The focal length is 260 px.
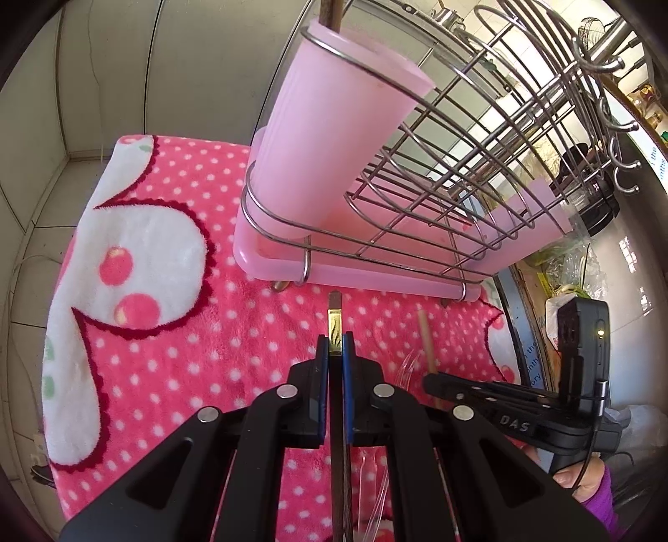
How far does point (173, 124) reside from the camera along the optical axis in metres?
0.601

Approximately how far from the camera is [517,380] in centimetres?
27.1

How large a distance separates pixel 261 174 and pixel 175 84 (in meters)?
0.740

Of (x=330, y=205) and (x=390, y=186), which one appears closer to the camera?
(x=330, y=205)

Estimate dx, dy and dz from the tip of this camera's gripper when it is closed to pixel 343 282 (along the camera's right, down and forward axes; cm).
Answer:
(0.7, -3.0, 5.8)

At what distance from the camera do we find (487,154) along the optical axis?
3.79 inches

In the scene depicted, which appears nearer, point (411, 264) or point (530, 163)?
point (411, 264)

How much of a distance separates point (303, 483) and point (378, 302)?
0.167 meters

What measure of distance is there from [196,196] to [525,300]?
49.0cm

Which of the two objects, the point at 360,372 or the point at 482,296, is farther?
the point at 482,296

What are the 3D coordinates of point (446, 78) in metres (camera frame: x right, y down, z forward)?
(0.380, -0.666, 0.611)

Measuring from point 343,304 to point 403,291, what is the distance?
5.2cm

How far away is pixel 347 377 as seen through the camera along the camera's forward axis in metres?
0.088

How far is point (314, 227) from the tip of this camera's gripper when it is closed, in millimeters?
69

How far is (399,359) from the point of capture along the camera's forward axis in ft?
0.700

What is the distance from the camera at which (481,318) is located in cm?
30.2

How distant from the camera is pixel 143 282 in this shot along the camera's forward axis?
0.477ft

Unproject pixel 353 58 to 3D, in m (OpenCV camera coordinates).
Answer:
(0.007, -0.075, 0.065)

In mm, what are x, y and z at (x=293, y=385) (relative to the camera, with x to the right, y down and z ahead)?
(-14, 37, 80)

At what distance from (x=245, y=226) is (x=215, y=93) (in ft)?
2.322

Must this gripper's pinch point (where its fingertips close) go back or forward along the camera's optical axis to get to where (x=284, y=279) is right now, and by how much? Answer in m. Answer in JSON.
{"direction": "forward", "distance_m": 0.041}

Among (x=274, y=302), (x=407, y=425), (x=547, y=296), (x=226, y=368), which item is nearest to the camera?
(x=407, y=425)

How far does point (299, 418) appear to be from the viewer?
69 mm

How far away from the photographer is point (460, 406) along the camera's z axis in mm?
68

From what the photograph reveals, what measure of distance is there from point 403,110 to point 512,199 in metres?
0.170

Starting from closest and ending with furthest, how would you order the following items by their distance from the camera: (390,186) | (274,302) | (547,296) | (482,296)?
(274,302)
(390,186)
(482,296)
(547,296)

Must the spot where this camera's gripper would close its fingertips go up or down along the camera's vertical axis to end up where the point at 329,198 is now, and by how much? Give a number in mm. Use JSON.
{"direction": "up", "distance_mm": 80}
